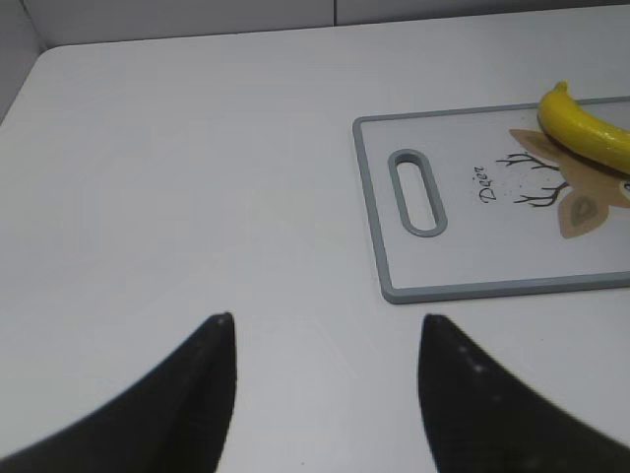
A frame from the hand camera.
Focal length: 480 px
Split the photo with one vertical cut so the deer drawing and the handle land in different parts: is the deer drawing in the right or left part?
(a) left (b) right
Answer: b
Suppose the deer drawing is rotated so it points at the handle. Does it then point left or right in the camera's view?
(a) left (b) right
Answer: a
